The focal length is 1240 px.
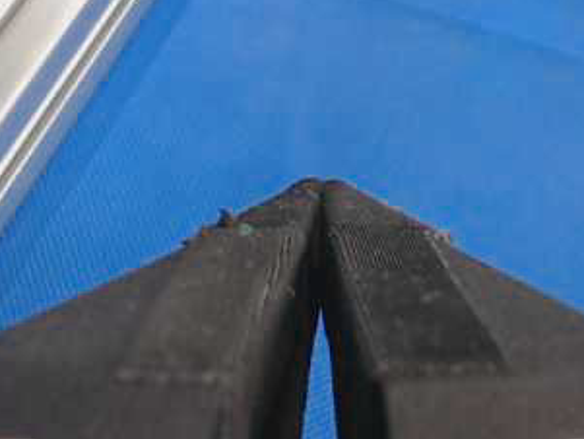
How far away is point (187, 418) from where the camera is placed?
72 mm

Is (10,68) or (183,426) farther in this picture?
(10,68)

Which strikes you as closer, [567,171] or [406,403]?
[406,403]

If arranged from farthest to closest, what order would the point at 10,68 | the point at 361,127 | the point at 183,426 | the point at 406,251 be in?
the point at 361,127 > the point at 10,68 > the point at 406,251 > the point at 183,426

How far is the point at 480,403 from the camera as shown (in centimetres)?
7.3

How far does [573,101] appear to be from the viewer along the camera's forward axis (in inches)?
11.40

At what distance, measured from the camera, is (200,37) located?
29.6 centimetres

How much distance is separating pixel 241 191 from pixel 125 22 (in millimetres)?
54

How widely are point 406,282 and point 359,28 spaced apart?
206 mm

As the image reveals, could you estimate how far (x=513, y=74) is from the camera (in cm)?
29.4

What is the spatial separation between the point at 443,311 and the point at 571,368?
1.6cm

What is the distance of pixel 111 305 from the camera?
9.4cm

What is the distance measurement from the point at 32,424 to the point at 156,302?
0.078 ft

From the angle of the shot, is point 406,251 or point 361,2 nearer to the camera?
point 406,251

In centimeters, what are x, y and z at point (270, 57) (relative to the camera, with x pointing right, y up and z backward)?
(-0.5, 3.9, -29.3)

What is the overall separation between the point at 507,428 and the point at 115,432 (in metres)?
0.02

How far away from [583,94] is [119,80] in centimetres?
10.9

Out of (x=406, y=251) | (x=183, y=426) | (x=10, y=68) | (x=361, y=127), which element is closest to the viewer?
(x=183, y=426)

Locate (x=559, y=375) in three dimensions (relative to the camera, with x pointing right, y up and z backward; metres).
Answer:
(0.016, -0.010, -0.076)

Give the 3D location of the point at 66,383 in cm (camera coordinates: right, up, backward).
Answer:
(-1.4, -1.0, -7.6)

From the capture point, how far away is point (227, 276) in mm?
103

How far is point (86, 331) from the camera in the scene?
0.285ft

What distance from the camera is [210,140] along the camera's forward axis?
278 millimetres
